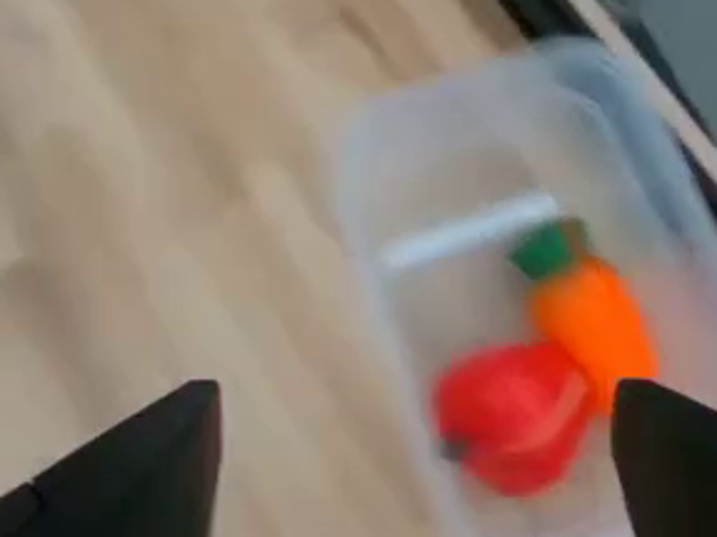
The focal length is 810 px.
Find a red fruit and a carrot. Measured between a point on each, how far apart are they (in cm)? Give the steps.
Red fruit: at (513, 393), depth ≈ 30.7 cm
Carrot: at (585, 308), depth ≈ 32.3 cm
Offset across the image ≈ 4.5 cm
Depth offset = 32.3 - 30.7 = 1.6 cm
Total distance = sqrt(offset across the image^2 + depth offset^2) = sqrt(4.5^2 + 1.6^2) = 4.8 cm
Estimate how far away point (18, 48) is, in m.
0.403
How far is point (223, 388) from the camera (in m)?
0.358
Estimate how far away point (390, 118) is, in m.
0.301
